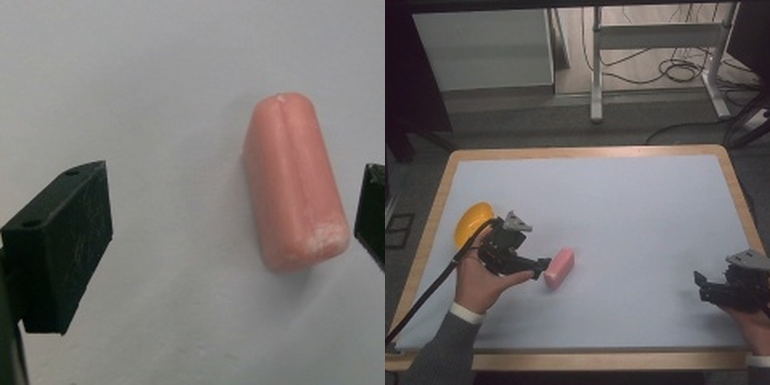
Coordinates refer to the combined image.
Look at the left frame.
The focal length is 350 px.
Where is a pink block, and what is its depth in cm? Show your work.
Pixel: (291, 193)
Endpoints: (266, 98), (311, 266)
Span in the image = √((311 - 266)² + (266 - 98)²) = 174 px
Physical span ≈ 7.7 cm
Depth = focal length · physical span / span in the image = 350 · 7.7 / 174 = 15.5 cm
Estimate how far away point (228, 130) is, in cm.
21.4
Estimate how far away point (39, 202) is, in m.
0.081
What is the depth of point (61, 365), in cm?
17.0
